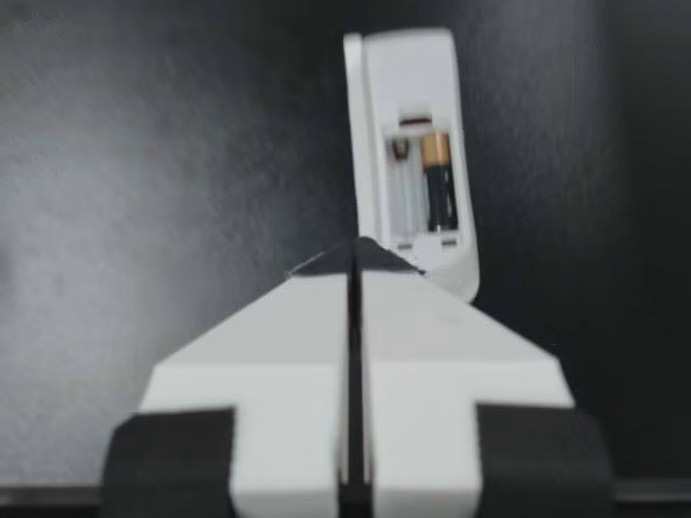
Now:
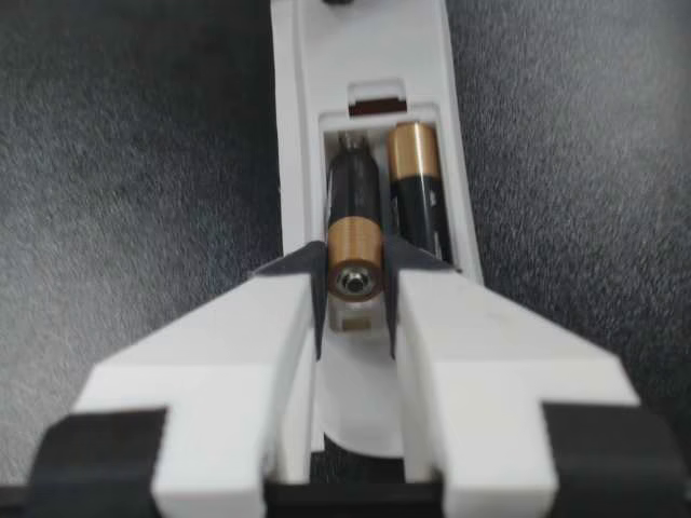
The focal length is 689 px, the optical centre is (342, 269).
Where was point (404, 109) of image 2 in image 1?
[430, 123]
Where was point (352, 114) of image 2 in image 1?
[400, 126]
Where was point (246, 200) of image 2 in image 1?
[335, 172]
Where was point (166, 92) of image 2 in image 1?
[281, 101]
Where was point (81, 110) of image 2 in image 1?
[229, 114]
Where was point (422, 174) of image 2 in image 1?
[440, 163]
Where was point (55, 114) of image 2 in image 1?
[213, 117]
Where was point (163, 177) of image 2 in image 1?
[284, 158]
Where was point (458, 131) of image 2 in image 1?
[461, 135]
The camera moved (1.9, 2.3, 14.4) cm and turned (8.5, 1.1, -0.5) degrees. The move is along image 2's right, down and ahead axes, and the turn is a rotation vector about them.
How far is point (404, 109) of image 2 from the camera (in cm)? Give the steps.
In image 1: (430, 123)
Lens distortion: small
Corrected for the turn = (430, 123) rotated by (-8.5, -1.1, 0.5) degrees = (416, 228)
Disparity in y = 228 - 109 = 119 px
Pixels from centre = 228 - 269 = -41 px
Depth = (focal length · move down - pixels from centre · move ahead) / disparity = (689 · 2.3 - (-41) · 14.4) / 119 = (1584.7 - (-590.4)) / 119 = 2175.1 / 119 = 18.3 cm
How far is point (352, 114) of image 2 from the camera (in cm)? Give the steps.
In image 1: (400, 126)
Lens distortion: small
Corrected for the turn = (400, 126) rotated by (-8.5, -1.1, 0.5) degrees = (386, 231)
Disparity in y = 231 - 114 = 117 px
Pixels from centre = 231 - 269 = -38 px
Depth = (focal length · move down - pixels from centre · move ahead) / disparity = (689 · 2.3 - (-38) · 14.4) / 117 = (1584.7 - (-547.2)) / 117 = 2131.9 / 117 = 18.2 cm
